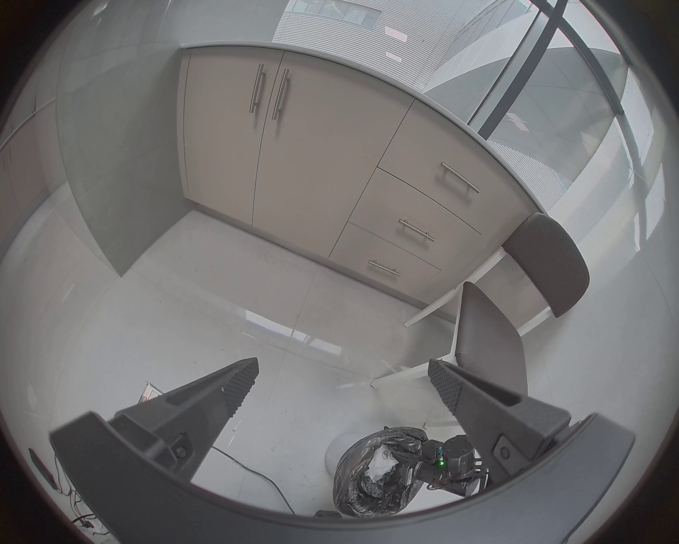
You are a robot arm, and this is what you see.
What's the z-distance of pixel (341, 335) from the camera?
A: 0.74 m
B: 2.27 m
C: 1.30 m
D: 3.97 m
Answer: A
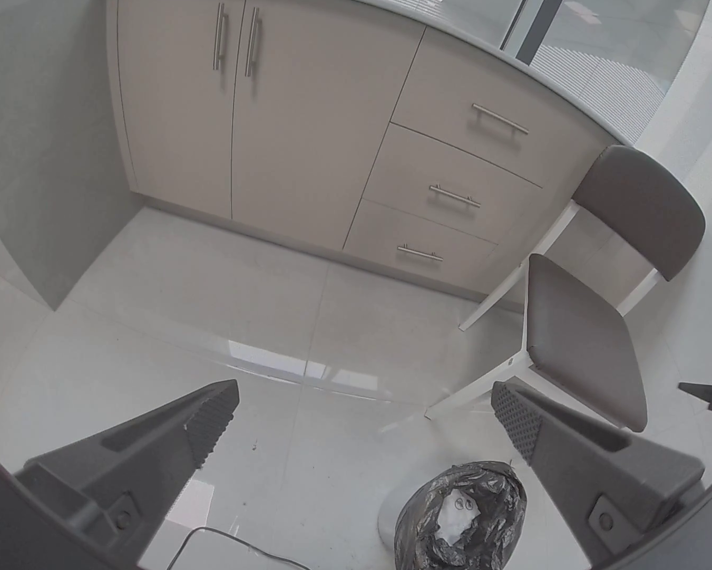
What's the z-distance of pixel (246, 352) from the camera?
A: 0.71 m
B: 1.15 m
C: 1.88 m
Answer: A
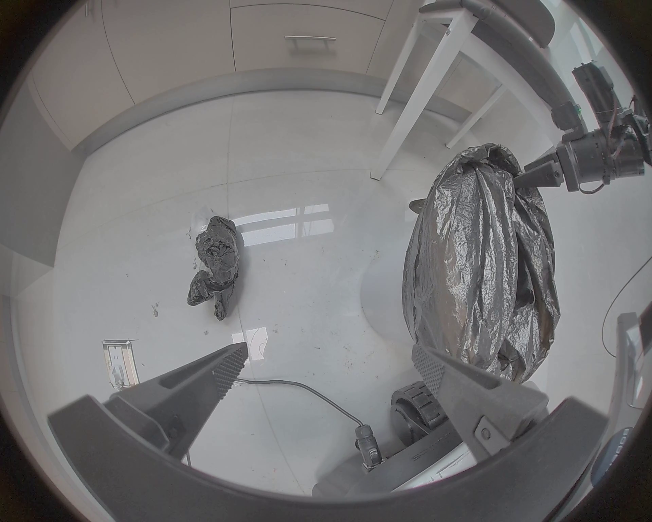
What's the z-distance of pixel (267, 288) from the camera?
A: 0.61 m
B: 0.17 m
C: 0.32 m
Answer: C
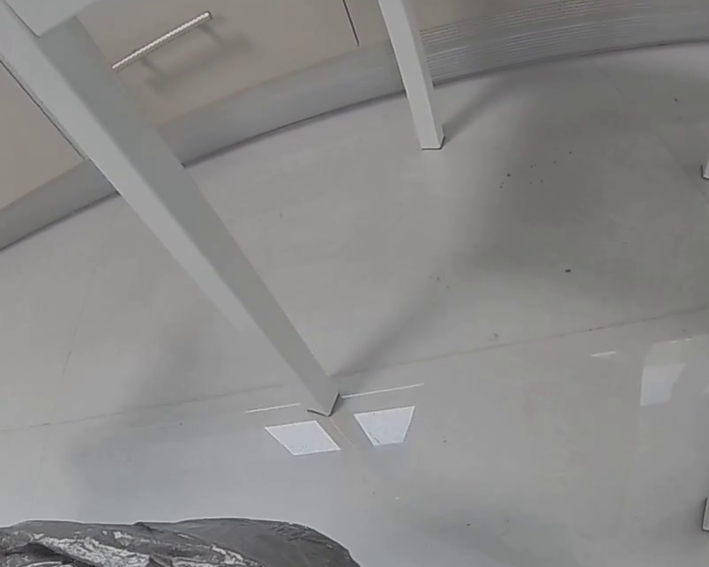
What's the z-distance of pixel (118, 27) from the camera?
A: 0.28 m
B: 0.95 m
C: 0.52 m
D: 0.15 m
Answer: C
